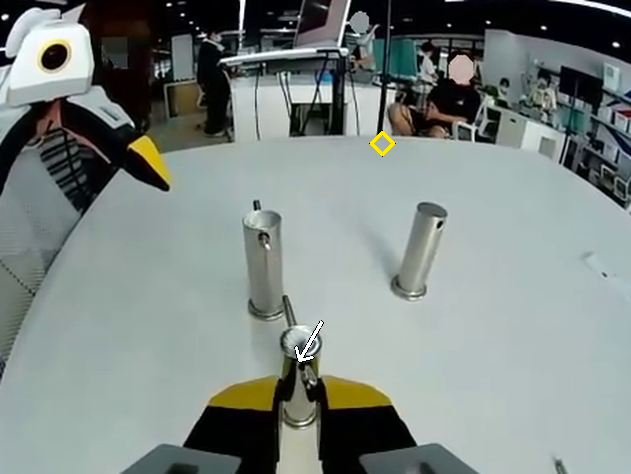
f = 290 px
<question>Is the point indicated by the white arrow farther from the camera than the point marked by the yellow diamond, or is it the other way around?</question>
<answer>Comparing how far the point indicated by the white arrow and the point marked by the yellow diamond are from the camera, the farther is the point marked by the yellow diamond.</answer>
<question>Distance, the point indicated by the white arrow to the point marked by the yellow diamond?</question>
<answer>From the point indicated by the white arrow to the point marked by the yellow diamond it is 0.504 m.</answer>
